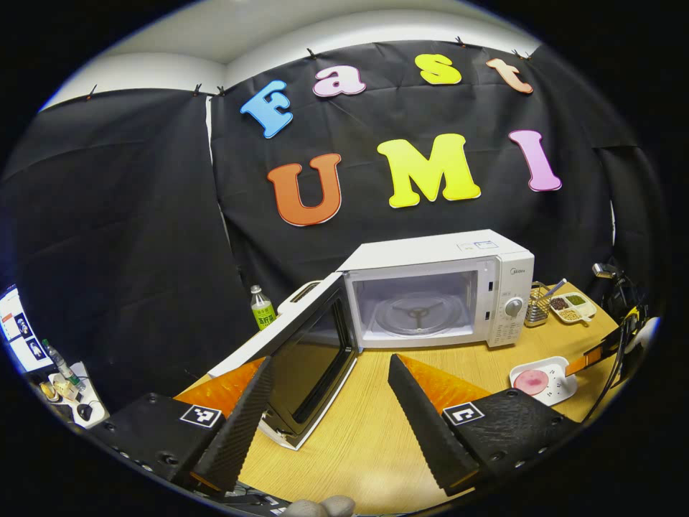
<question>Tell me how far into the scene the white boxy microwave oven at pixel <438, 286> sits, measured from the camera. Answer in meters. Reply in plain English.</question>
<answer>Along the camera's viewing axis, the white boxy microwave oven at pixel <438, 286> is 0.607 meters out.</answer>
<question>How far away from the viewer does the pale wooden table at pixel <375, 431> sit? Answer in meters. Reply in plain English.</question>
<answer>The distance from the camera to the pale wooden table at pixel <375, 431> is 0.270 meters.</answer>
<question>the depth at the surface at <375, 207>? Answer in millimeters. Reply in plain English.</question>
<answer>The surface at <375, 207> has a depth from the camera of 799 millimeters.</answer>
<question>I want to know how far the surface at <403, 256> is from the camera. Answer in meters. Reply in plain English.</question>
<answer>In this image, the depth of the surface at <403, 256> is roughly 0.475 meters.</answer>
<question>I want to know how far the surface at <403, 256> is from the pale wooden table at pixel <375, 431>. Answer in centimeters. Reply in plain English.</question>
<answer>The direct distance between the surface at <403, 256> and the pale wooden table at pixel <375, 431> works out to 39.1 centimeters.</answer>
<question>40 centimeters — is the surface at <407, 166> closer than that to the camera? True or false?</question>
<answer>false</answer>
